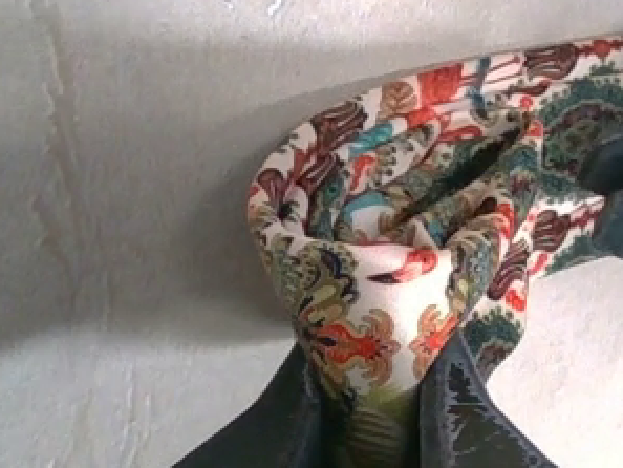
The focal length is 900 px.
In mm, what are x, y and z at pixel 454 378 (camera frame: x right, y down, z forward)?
(19, 19, 119)

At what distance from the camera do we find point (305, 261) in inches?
4.52

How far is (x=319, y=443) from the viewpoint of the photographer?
113 mm

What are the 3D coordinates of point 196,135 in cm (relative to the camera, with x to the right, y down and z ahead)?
(-2.0, -1.8, 16.7)

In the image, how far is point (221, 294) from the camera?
0.594 feet

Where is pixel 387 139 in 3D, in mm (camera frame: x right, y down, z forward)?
(15, -19, 176)

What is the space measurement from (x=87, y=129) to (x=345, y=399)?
0.070 m

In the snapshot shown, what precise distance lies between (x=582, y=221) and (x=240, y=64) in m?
0.084

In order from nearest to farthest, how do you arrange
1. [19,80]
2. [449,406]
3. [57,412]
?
[449,406]
[19,80]
[57,412]

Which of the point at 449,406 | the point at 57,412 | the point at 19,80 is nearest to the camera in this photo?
the point at 449,406

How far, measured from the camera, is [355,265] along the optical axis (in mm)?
112

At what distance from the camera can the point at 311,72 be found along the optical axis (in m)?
0.177

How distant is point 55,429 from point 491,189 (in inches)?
3.54

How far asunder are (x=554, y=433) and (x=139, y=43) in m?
0.176

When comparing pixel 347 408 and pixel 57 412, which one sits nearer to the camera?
pixel 347 408

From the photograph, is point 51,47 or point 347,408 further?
point 51,47

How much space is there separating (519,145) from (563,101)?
0.026 metres

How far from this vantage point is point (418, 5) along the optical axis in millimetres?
187

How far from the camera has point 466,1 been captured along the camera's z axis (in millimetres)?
194

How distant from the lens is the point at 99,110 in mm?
155

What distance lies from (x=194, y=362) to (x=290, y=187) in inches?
1.72

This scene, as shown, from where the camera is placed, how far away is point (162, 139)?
6.43 inches

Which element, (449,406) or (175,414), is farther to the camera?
(175,414)
